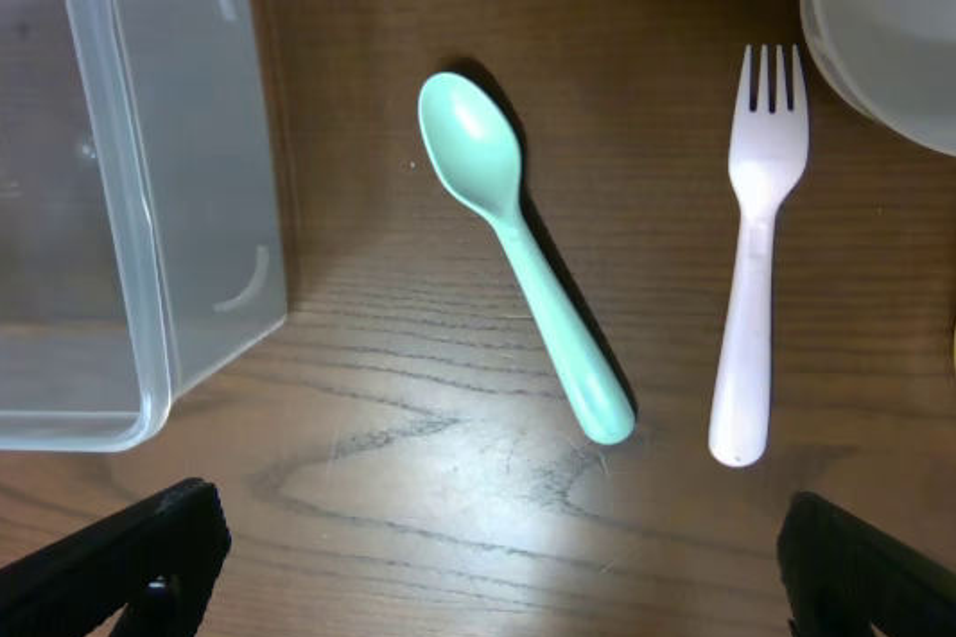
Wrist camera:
the container at 113,117 lateral offset from jaws: left: 93 mm
the container at 113,117 along-axis offset from fingertips: 77 mm
